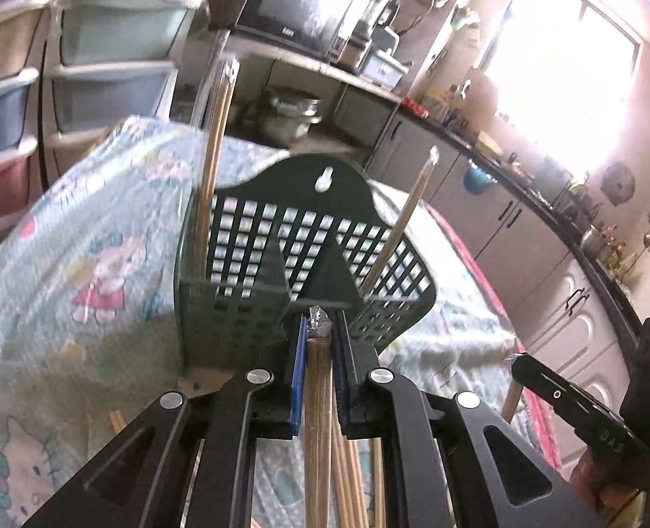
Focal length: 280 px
Q1. What's the distance from my viewpoint to the spot at (457, 132)? (Unit: inches) Roughly is fine. Return JSON.
A1. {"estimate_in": 62}

Q2. what is distance of the spot at (101, 255) to the camera
(Unit: inches) Roughly is fine. Return JSON.
A2. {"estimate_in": 9}

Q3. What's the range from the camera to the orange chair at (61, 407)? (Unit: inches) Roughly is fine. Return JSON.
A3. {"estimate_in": null}

Q4. Check whether the camera can see a dark green utensil caddy. Return JSON.
A4. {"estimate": true}

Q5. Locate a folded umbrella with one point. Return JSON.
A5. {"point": null}

